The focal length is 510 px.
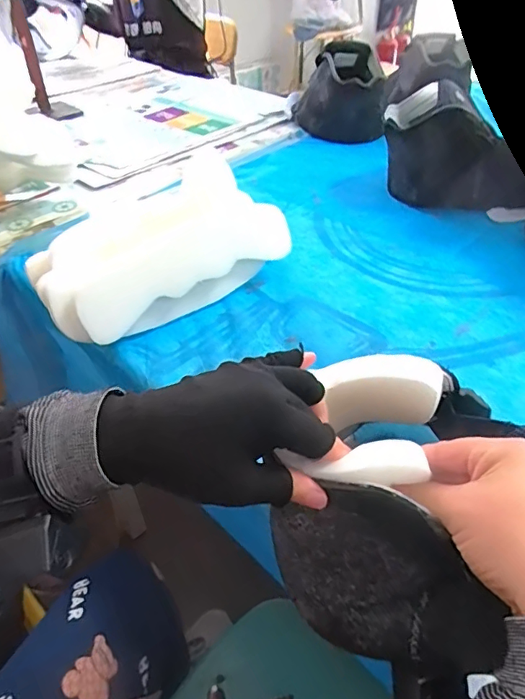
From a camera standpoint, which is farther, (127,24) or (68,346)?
(127,24)

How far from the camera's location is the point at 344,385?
35.9 centimetres

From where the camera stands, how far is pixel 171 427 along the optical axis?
293mm

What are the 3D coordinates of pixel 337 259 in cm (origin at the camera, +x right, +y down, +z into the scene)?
(10.4, -12.6, 71.6)

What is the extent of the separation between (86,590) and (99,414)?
0.39 m

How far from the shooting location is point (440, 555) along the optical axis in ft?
1.02

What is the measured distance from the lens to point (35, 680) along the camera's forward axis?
0.50 m

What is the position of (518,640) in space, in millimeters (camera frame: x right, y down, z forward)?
(109, 124, 218)

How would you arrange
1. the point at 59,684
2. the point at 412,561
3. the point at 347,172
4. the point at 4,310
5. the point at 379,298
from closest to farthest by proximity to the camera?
the point at 412,561 < the point at 59,684 < the point at 379,298 < the point at 4,310 < the point at 347,172

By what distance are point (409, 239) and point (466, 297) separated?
15.2 cm

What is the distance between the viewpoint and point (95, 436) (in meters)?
0.28

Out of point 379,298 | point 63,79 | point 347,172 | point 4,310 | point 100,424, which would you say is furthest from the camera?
point 63,79

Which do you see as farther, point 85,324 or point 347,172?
point 347,172

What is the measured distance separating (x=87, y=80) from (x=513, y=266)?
4.495ft

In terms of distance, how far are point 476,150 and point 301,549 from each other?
2.218 ft

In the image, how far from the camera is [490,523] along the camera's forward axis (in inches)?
9.80

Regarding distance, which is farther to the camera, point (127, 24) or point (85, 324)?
point (127, 24)

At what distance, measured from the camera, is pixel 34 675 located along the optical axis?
1.640 feet

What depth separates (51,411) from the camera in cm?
28.8

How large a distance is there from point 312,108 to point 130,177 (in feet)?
1.31

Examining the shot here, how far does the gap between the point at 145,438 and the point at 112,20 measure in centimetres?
236.8

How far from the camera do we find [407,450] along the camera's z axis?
306mm

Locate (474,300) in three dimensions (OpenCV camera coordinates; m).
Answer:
(0.264, -0.062, 0.638)
